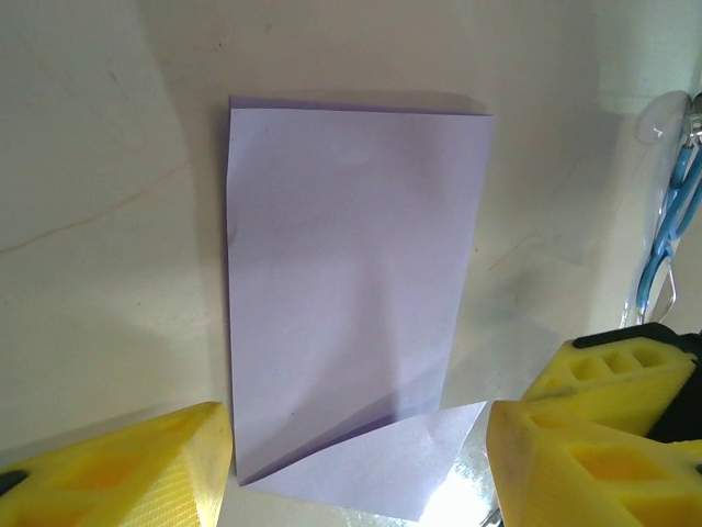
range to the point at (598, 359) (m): 0.162
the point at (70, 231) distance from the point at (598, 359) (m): 0.173
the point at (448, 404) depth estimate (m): 0.207
